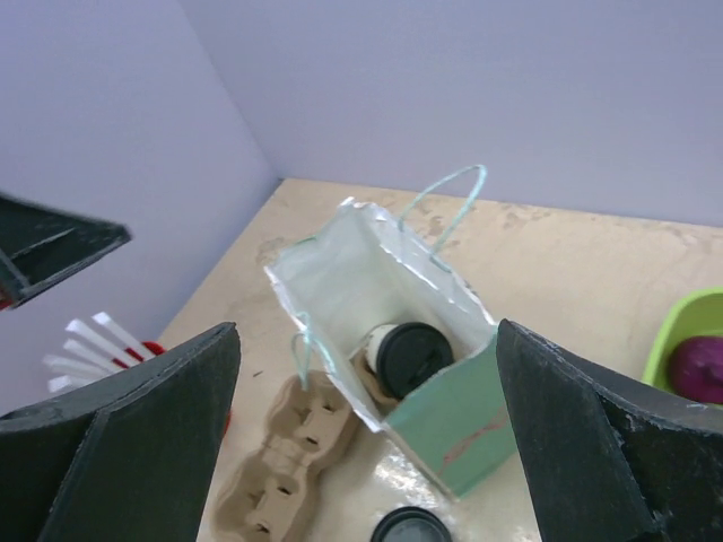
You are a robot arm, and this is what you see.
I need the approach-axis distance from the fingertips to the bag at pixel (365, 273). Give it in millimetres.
Around 249 mm

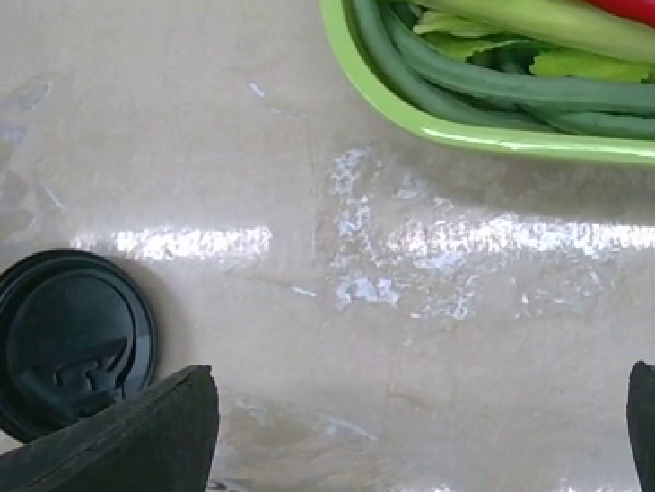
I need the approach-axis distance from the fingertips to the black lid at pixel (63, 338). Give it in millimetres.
Around 118 mm

